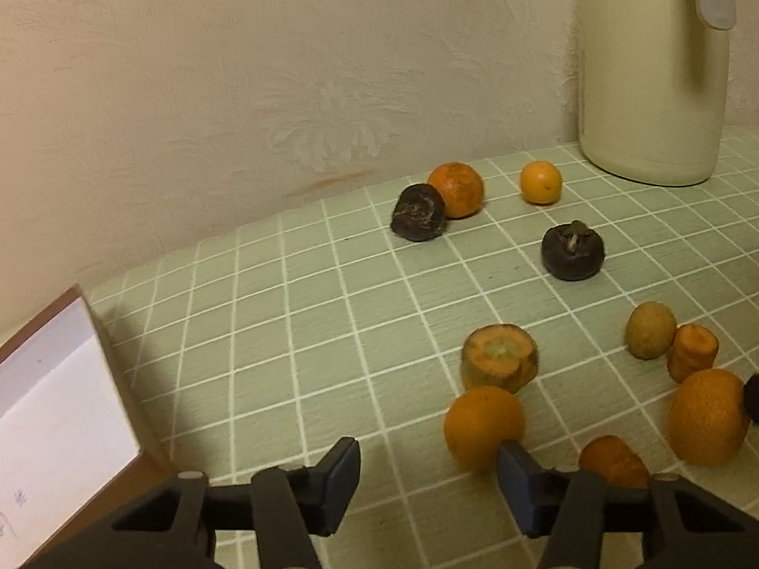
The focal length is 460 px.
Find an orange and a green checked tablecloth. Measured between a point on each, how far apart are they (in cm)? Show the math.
Orange: pixel (484, 424), depth ≈ 16.9 cm
Green checked tablecloth: pixel (295, 317), depth ≈ 27.1 cm
Difference across the image ≈ 11.3 cm
Depth difference = 27.1 − 16.9 = 10.2 cm
Straight-line distance = √(difference across the image² + depth difference²) = √(11.3² + 10.2²) = 15.2 cm
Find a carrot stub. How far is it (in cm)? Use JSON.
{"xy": [499, 357], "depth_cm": 19.8}
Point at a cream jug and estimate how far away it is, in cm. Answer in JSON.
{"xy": [652, 77], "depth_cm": 27.3}
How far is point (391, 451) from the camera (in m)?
0.197
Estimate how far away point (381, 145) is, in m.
0.386
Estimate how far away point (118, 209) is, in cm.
33.4
